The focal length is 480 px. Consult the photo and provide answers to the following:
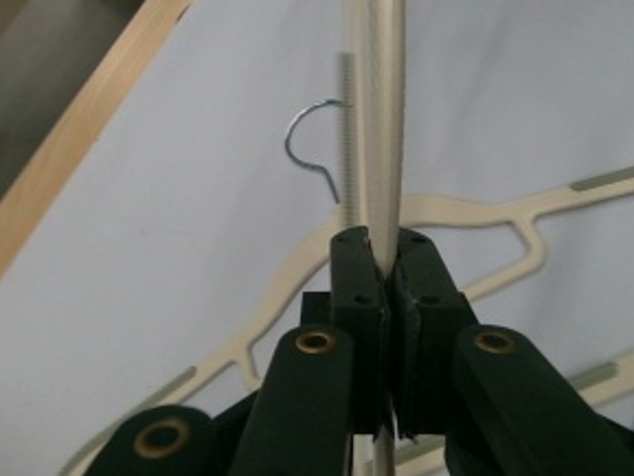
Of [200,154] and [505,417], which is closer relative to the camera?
[505,417]

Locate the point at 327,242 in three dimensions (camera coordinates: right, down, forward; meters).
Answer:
(0.006, 0.002, 0.248)

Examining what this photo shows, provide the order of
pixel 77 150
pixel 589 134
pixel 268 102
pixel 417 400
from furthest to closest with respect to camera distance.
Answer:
pixel 77 150 → pixel 268 102 → pixel 589 134 → pixel 417 400

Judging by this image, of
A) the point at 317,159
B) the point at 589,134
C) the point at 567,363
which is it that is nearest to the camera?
the point at 567,363

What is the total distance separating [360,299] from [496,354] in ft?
0.08

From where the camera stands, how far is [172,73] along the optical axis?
36.3cm

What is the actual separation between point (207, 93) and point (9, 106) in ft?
5.50

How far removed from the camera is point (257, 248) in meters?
0.27

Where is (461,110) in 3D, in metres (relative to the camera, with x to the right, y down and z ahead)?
(0.078, -0.068, 0.253)

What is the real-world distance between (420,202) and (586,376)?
4.16 inches

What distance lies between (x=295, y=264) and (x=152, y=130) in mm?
168

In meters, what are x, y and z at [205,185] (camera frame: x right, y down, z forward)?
(-0.070, -0.033, 0.302)

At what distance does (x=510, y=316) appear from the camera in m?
0.20

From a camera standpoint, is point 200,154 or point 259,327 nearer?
point 259,327

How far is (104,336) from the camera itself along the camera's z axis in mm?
282

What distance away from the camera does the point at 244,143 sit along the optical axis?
30.5 centimetres

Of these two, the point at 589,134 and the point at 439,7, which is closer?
the point at 589,134

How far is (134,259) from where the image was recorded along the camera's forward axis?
0.978 ft

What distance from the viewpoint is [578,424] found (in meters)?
0.06

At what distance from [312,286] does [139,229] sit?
0.13m

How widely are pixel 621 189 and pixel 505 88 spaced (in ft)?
0.27

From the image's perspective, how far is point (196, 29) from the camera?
376mm

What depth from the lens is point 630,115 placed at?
217mm
